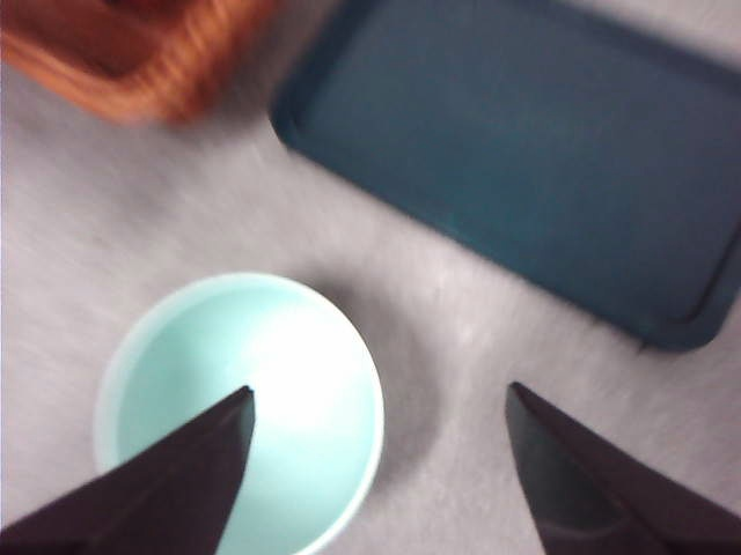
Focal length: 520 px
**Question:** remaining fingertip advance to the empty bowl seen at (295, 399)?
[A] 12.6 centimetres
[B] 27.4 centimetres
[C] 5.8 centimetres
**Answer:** A

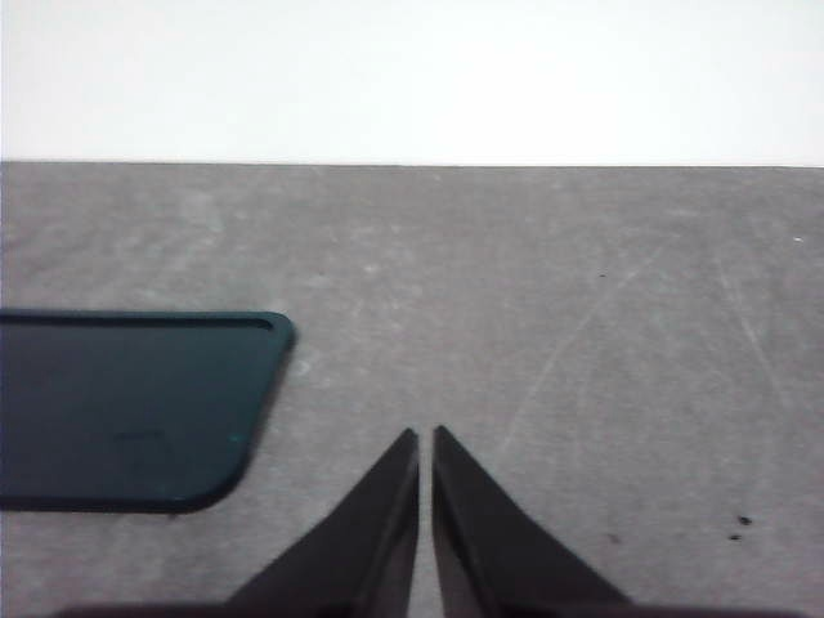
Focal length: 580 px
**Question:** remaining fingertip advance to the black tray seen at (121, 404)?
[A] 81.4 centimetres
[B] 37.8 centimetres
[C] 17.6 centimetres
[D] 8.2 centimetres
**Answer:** C

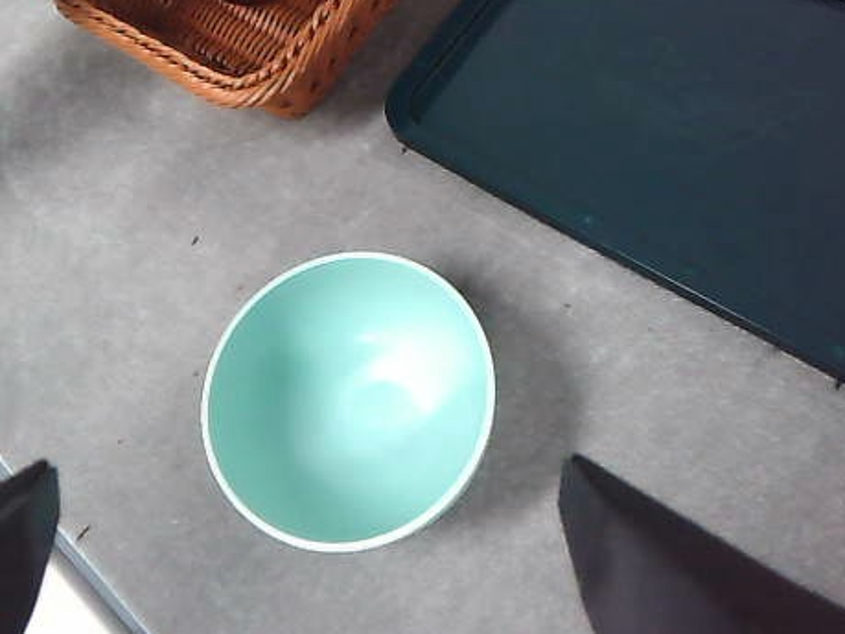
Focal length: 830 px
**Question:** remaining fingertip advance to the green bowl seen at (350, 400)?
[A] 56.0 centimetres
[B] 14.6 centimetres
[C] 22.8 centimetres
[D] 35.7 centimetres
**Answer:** C

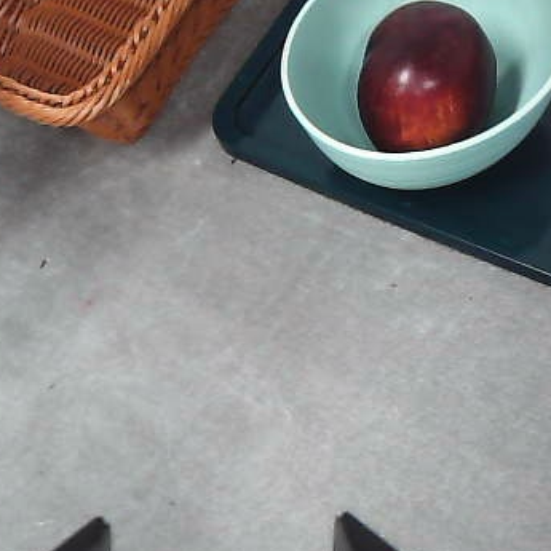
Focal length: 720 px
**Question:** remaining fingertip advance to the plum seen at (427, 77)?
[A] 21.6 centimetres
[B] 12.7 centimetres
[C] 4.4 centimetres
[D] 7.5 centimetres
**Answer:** A

